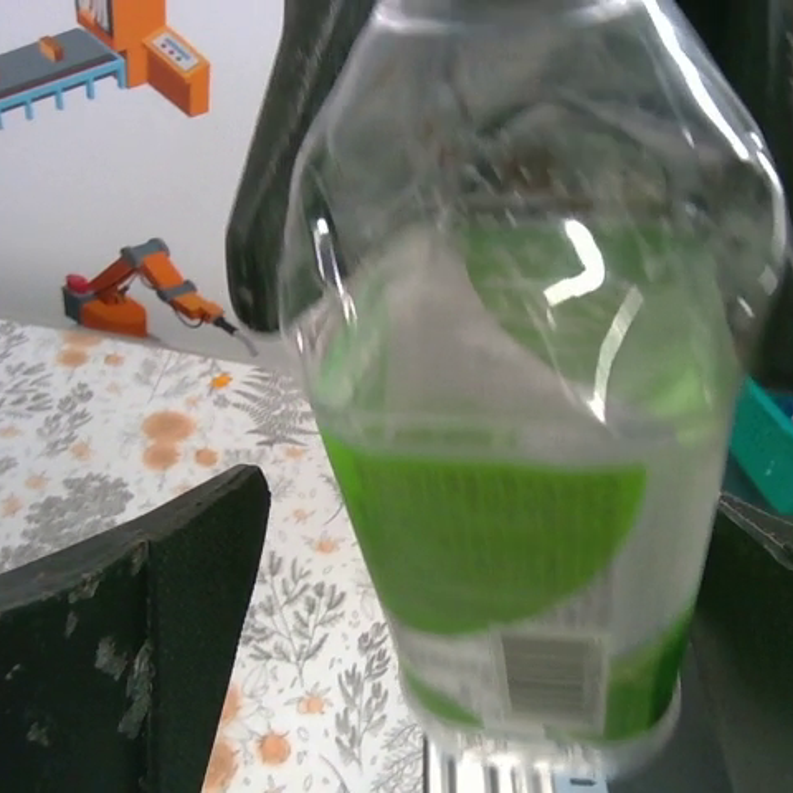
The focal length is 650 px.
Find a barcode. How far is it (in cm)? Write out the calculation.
Position in the image: (554, 673)
Endpoints: (506, 680), (602, 683)
Size in the image = √((602 − 506)² + (683 − 680)²) = 96 px
Real size ≈ 1.5 cm
Distance from the camera = focal length × real size / size in the image = 650 × 1.5 / 96 = 10.2 cm
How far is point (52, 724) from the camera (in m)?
0.074
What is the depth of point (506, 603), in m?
0.090
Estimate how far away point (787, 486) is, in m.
0.693
